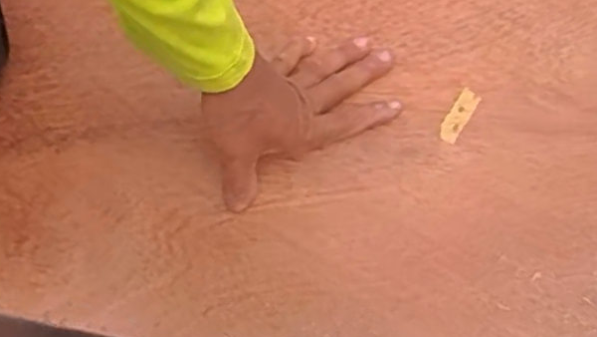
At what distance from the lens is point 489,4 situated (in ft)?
1.921

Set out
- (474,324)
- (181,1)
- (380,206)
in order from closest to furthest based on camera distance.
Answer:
(181,1), (474,324), (380,206)

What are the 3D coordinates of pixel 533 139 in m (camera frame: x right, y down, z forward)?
(0.179, -0.022, 0.522)

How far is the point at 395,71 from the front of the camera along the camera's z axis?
56.5 centimetres

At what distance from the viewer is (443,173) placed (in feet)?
1.695

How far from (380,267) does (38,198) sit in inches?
10.56

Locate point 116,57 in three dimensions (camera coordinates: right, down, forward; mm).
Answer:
(-155, -95, 603)

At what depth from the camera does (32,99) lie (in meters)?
0.597

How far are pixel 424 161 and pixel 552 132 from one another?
3.97 inches

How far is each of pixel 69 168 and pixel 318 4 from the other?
249 mm

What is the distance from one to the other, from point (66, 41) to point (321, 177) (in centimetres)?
26.5

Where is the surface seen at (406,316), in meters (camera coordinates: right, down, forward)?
(0.073, 0.099, 0.470)

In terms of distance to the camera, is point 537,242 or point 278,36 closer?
point 537,242

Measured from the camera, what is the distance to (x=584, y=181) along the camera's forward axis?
501mm

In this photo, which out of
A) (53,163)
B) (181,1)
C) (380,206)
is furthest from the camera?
(53,163)

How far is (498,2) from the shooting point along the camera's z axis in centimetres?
58.5

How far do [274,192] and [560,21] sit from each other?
27.8 cm

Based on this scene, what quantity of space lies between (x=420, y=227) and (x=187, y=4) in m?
0.225

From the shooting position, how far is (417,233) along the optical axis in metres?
0.499

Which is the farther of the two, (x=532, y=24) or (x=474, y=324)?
(x=532, y=24)

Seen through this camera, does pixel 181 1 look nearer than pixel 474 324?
Yes

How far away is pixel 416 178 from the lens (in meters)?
0.518

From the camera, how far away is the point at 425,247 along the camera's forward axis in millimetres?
493
